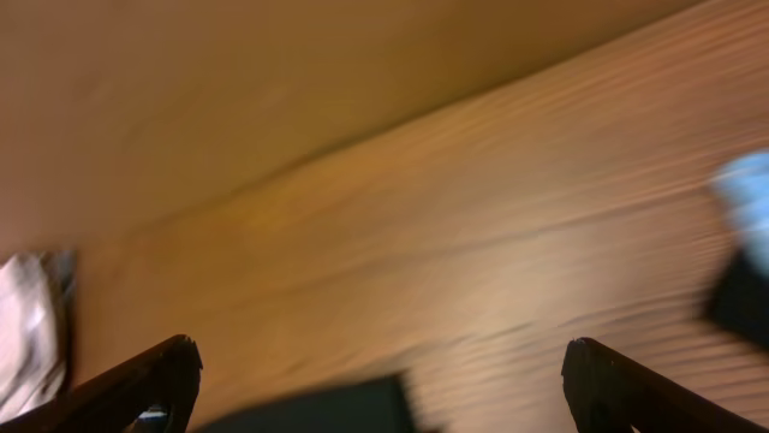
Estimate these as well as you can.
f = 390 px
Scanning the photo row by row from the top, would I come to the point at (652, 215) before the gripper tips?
yes
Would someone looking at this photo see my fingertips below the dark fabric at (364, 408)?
no
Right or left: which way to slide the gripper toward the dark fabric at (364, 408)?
left
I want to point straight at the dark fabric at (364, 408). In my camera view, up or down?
down
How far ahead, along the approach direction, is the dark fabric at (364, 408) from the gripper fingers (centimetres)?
22.1 cm
